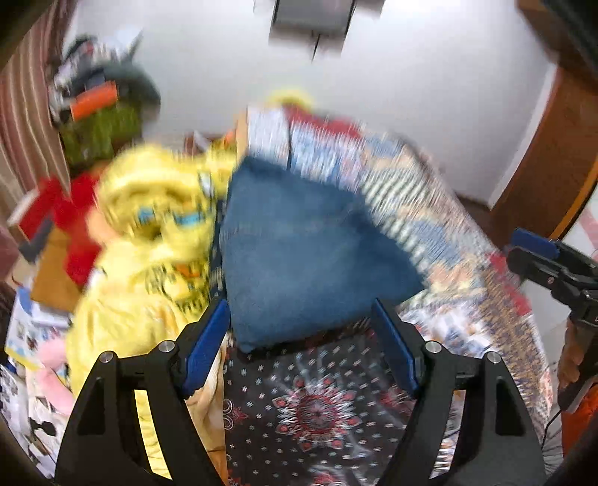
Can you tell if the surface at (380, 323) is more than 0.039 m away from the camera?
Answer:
Yes.
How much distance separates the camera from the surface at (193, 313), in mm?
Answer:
About 262 mm.
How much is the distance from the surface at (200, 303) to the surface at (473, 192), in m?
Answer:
About 2.395 m.
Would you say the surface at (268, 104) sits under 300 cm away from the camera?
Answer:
Yes.
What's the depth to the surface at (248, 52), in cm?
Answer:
About 95.0 cm.
